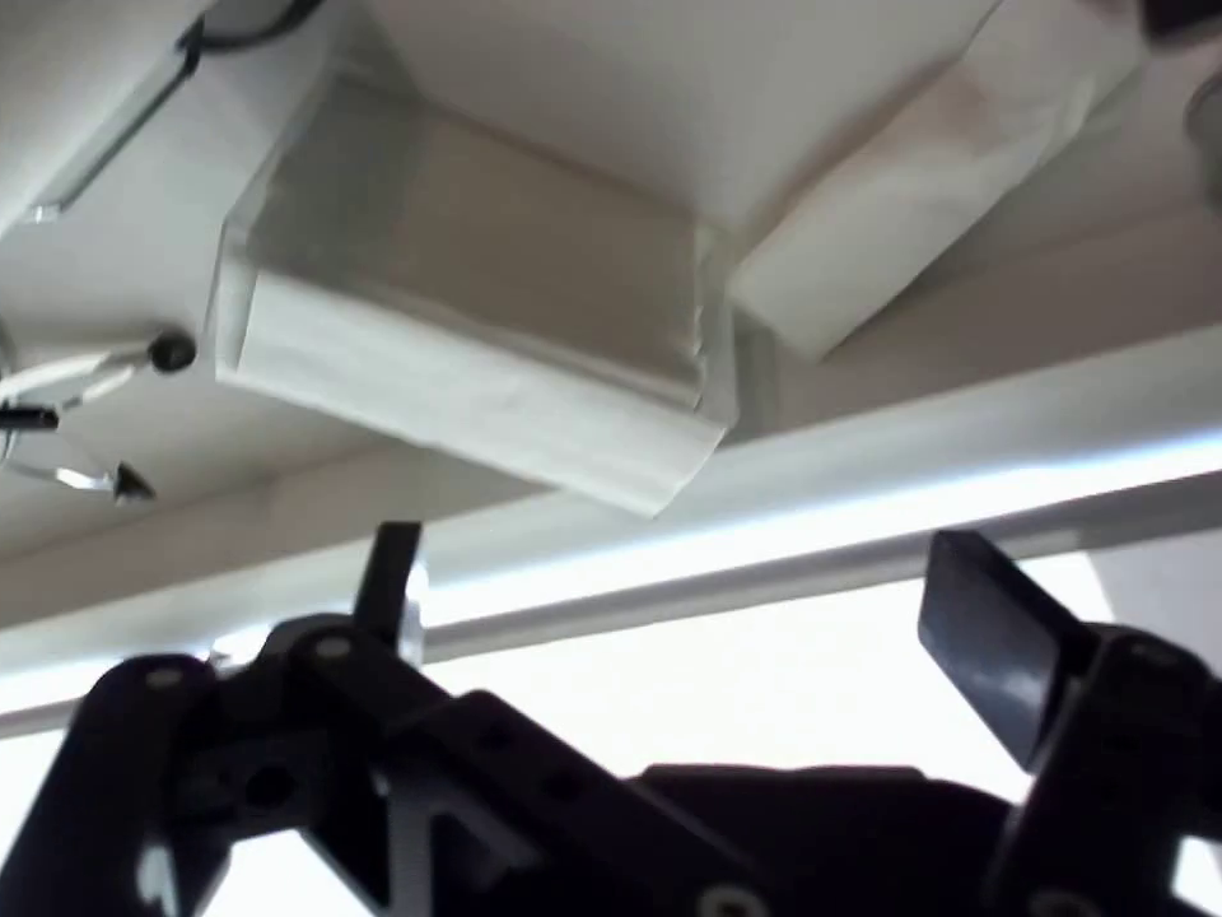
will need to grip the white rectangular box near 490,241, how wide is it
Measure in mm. Somewhere near 260 mm.
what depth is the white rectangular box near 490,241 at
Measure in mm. 482 mm.
